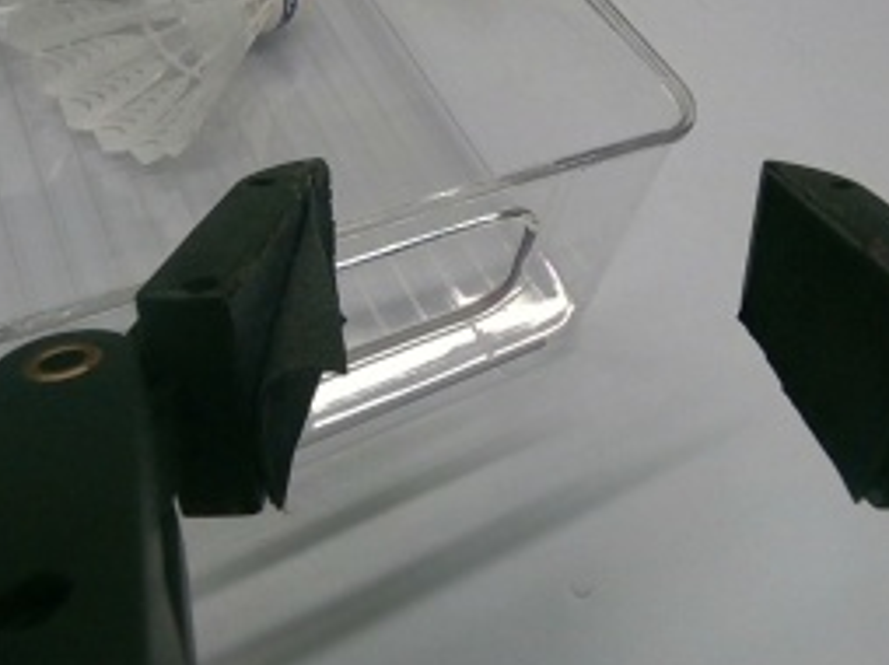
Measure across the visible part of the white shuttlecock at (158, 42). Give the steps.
Actual span ≈ 7.0 cm
Endpoints: (39, 72), (294, 10)
Span in the image = √((294 − 39)² + (72 − 10)²) = 262 px
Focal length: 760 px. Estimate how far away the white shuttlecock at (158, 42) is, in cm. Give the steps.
Depth = focal length × actual span / span in the image = 760 × 7.0 / 262 = 20.3 cm
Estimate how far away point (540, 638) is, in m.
0.156
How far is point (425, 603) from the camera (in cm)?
15.6
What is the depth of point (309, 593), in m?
0.153
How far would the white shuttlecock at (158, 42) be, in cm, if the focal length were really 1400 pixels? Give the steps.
Depth = focal length × actual span / span in the image = 1400 × 7.0 / 262 = 37.4 cm
